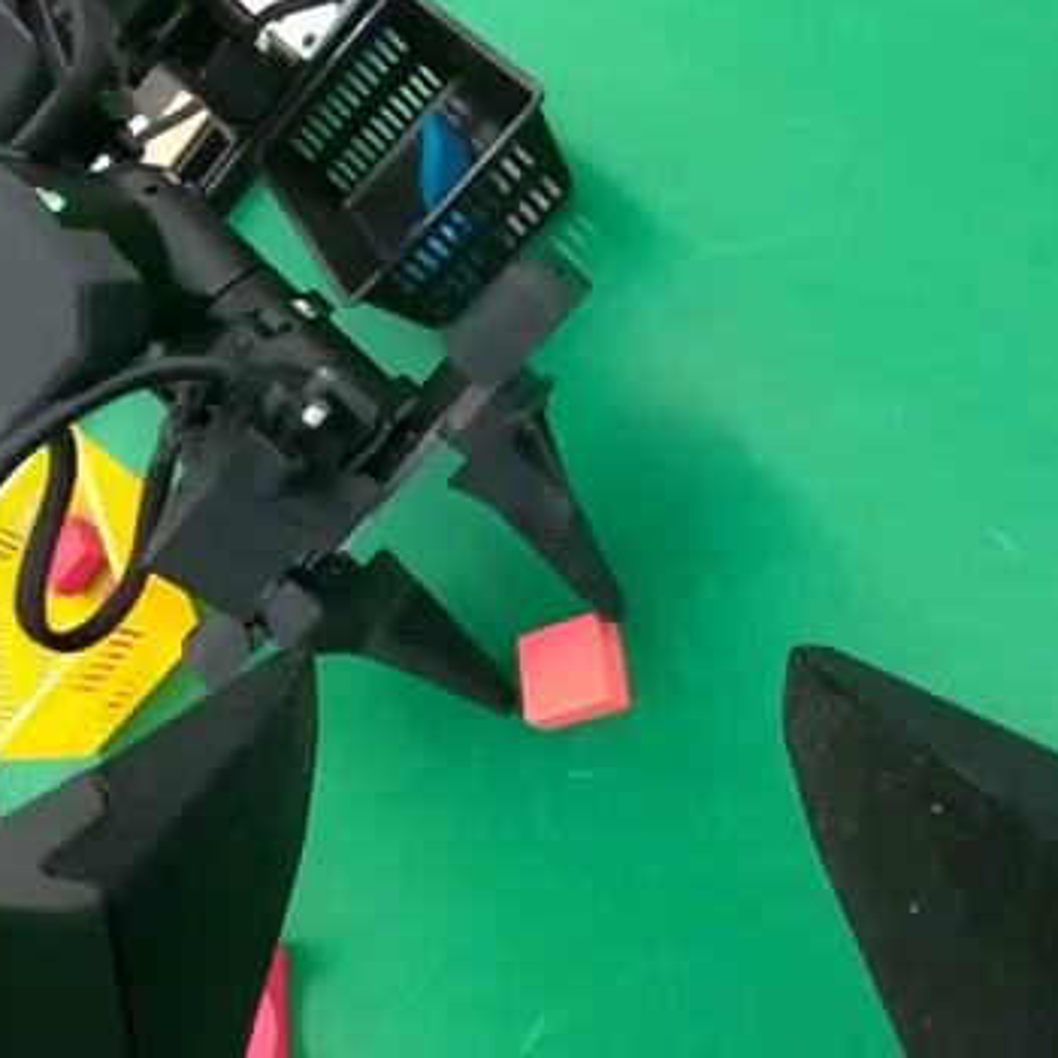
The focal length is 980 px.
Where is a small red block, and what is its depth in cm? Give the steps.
Pixel: (572, 651)
Edge pixels: (522, 679), (624, 664)
Size in pixels = √((624 - 522)² + (679 - 664)²) = 103 px
Physical size ≈ 3.2 cm
Depth = focal length · physical size / size in pixels = 980 · 3.2 / 103 = 30.4 cm
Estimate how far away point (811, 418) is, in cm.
30.0
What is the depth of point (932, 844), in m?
0.077
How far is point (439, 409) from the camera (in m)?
0.276
